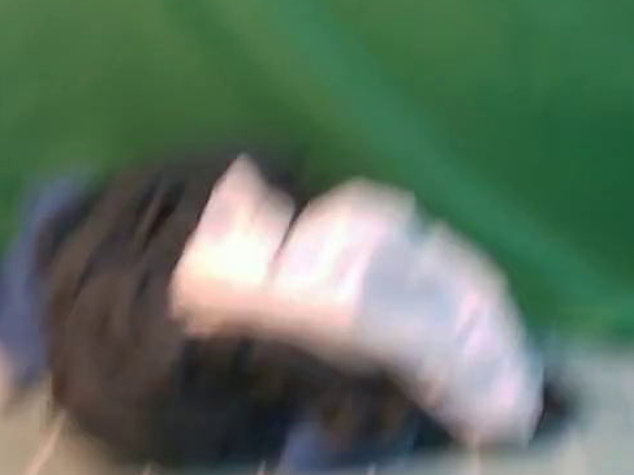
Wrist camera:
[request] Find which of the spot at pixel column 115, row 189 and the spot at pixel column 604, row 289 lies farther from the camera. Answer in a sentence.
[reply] Between the spot at pixel column 115, row 189 and the spot at pixel column 604, row 289, the object deeper in the scene is the spot at pixel column 604, row 289.
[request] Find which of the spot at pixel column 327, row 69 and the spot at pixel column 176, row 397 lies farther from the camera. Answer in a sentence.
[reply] Between the spot at pixel column 327, row 69 and the spot at pixel column 176, row 397, the object deeper in the scene is the spot at pixel column 327, row 69.
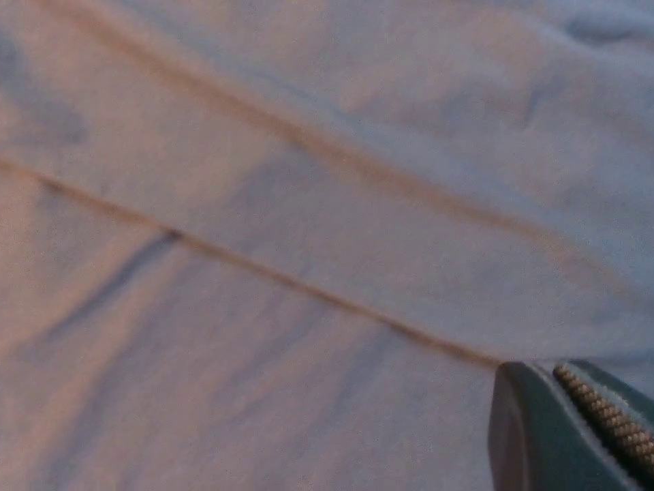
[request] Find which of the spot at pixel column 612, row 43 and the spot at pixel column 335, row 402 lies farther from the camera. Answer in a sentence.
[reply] Between the spot at pixel column 612, row 43 and the spot at pixel column 335, row 402, the object deeper in the scene is the spot at pixel column 612, row 43.
